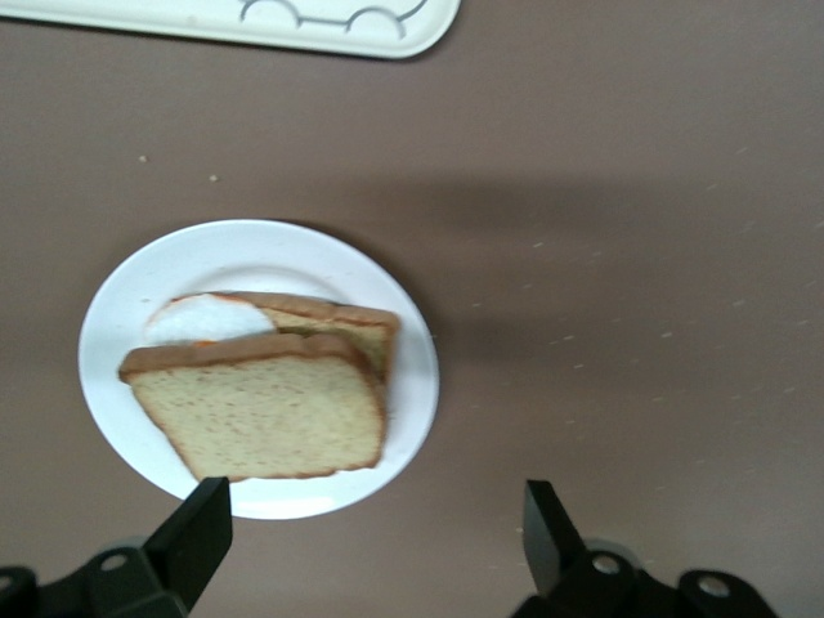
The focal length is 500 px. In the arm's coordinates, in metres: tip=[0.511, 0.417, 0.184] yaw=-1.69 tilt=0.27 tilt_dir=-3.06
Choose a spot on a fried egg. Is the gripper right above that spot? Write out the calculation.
Fried egg: at (201, 318)
Where the gripper would land: (380, 315)
Gap right in the image ≈ -0.110 m
Gap up in the image ≈ -0.001 m
Image right, in the arm's axes = (cos(yaw), sin(yaw)) = (cos(-1.69), sin(-1.69)) = (-0.119, -0.993)
Image up, in the arm's axes = (-sin(yaw), cos(yaw)) = (0.993, -0.119)
Move = gap right × image right + gap up × image up = -0.110 × (-0.119, -0.993) + (-0.001) × (0.993, -0.119) = (0.012, 0.109) m
Goal = tip + move = (0.511, 0.417) + (0.012, 0.109) = (0.523, 0.526) m
Distance to move = √(0.012² + 0.109²) = 0.110 m
Lined up (within 0.02 m)? 0.110 ≥ 0.02, so no
